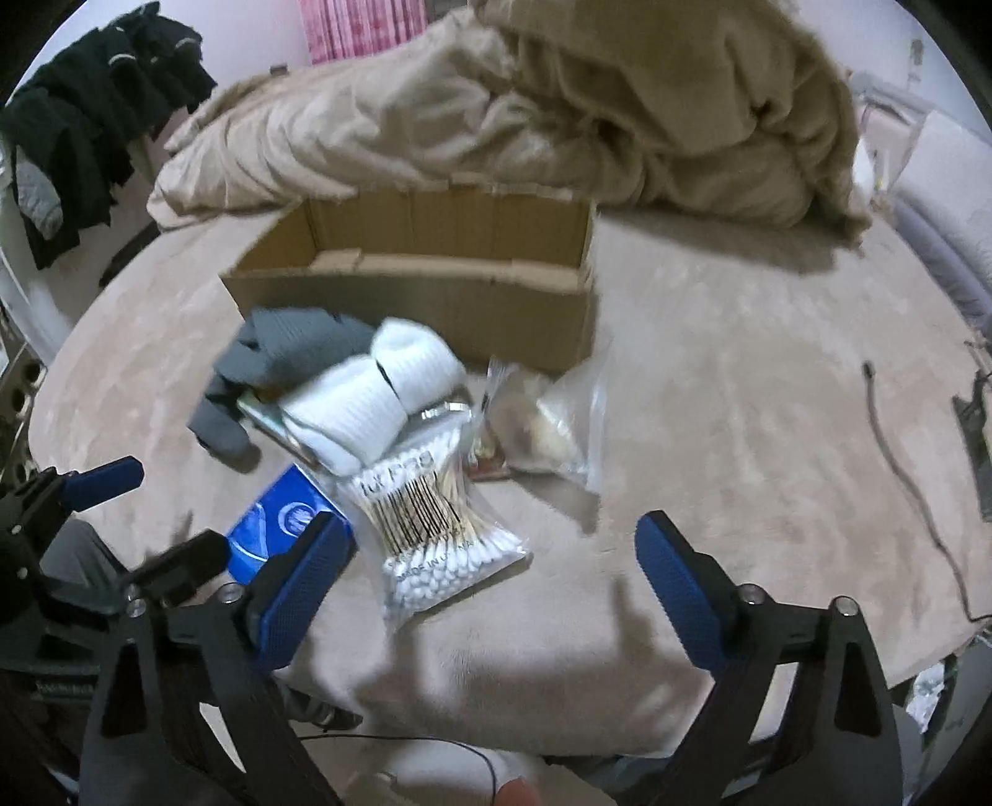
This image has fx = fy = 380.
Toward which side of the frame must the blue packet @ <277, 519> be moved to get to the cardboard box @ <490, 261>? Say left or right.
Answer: right
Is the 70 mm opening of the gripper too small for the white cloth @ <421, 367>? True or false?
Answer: false
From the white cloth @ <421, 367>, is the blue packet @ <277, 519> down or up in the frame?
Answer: down
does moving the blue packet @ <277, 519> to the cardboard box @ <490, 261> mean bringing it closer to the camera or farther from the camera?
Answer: farther
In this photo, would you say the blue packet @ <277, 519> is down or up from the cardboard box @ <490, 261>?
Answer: down
